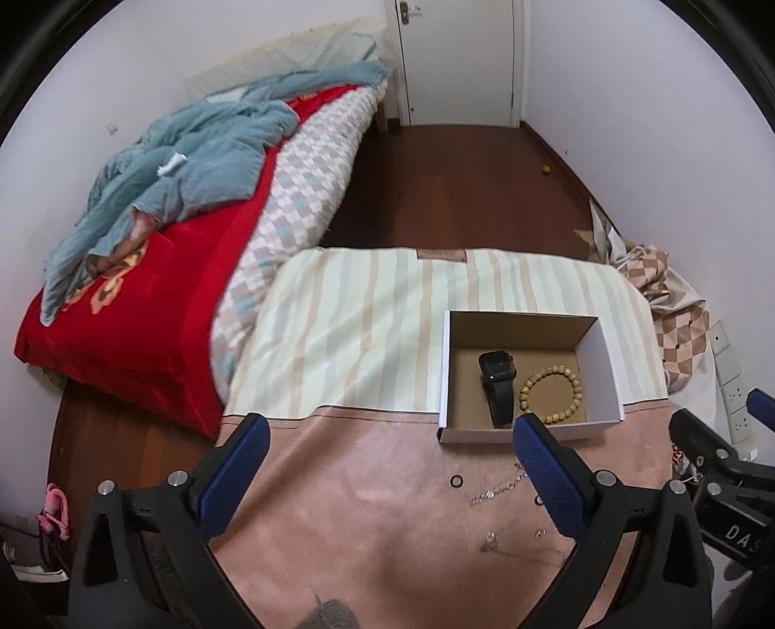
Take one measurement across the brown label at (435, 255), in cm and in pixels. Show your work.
Physical span ≈ 7.4 cm
Endpoints: (416, 255), (466, 256)
Span in pixels = √((466 − 416)² + (256 − 255)²) = 50 px
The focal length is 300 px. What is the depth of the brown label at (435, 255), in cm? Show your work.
Distance from the camera = focal length × physical span ÷ span in pixels = 300 × 7.4 ÷ 50 = 44.4 cm
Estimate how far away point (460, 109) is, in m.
1.73
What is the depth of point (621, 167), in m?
0.81
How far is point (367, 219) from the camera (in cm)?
122.0
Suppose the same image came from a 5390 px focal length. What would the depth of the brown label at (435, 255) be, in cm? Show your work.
Distance from the camera = focal length × physical span ÷ span in pixels = 5390 × 7.4 ÷ 50 = 797.7 cm
